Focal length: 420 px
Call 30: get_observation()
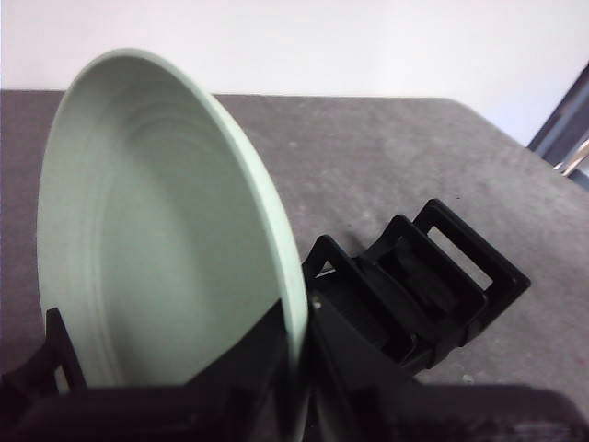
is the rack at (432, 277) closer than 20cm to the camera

No.

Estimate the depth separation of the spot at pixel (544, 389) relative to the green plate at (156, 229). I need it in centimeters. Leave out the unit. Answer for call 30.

20.7

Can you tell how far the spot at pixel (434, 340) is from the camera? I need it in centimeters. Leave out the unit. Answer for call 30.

36.1

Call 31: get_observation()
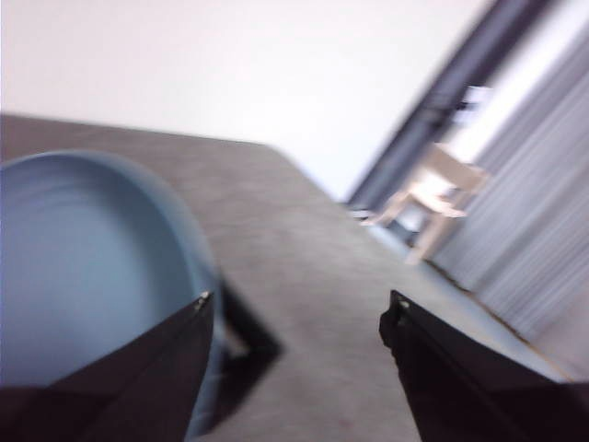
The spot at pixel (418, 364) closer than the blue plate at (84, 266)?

Yes.

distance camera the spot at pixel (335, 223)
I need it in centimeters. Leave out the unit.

84.4

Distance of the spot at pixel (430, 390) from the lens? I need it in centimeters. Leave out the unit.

10.1

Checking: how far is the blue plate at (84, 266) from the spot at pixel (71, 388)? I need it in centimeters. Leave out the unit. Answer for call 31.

18.6

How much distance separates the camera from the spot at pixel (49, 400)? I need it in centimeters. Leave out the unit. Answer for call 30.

5.7

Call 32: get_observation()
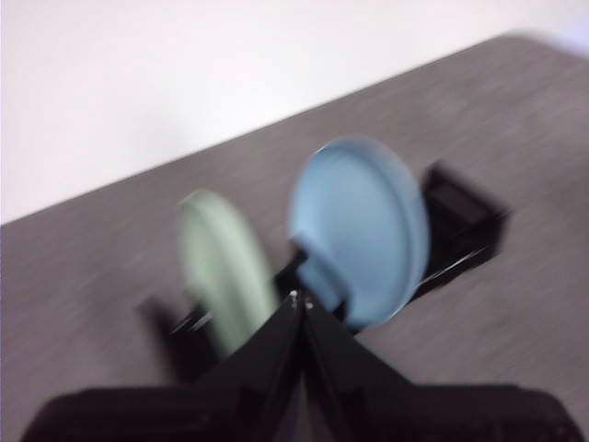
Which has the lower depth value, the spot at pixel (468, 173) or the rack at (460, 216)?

rack at (460, 216)

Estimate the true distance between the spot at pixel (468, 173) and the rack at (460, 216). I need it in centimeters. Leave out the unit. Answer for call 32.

17.4

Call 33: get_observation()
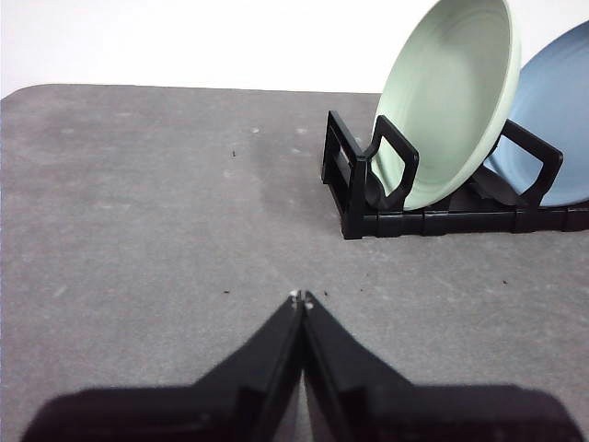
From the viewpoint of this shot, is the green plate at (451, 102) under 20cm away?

No.

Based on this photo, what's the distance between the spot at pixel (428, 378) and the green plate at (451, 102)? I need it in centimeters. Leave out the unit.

24.9

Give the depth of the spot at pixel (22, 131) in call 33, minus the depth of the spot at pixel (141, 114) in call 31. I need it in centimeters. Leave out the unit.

-17.3

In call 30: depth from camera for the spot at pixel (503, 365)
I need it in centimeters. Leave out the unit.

40.6

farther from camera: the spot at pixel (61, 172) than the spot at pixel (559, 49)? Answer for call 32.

No.

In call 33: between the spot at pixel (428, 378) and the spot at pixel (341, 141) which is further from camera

spot at pixel (341, 141)

